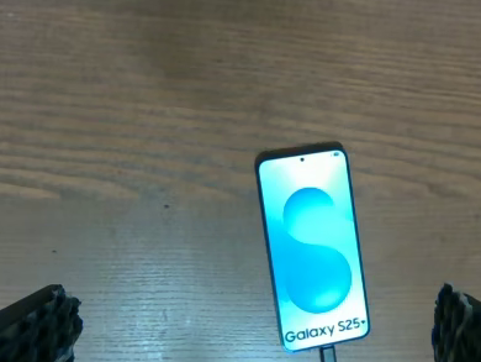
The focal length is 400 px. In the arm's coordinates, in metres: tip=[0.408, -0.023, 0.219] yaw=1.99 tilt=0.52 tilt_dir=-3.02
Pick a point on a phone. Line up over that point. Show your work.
Phone: pixel (310, 223)
Spot straight below the gripper: (210, 224)
Offset right in the picture ~ 0.077 m
Offset up in the picture ~ 0.002 m
Picture right, in the arm's axes = (cos(yaw), sin(yaw)) = (cos(1.99), sin(1.99)) = (-0.407, 0.913)
Picture up, in the arm's axes = (-sin(yaw), cos(yaw)) = (-0.913, -0.407)
Move = offset right * picture right + offset up * picture up = 0.077 * (-0.407, 0.913) + 0.002 * (-0.913, -0.407) = (-0.033, 0.069) m
Target = tip + move = (0.408, -0.023) + (-0.033, 0.069) = (0.375, 0.046) m
Length of the move = sqrt((-0.033)**2 + 0.069**2) = 0.076 m
Lined up before the move (within 0.02 m)? 0.076 >= 0.02, so no
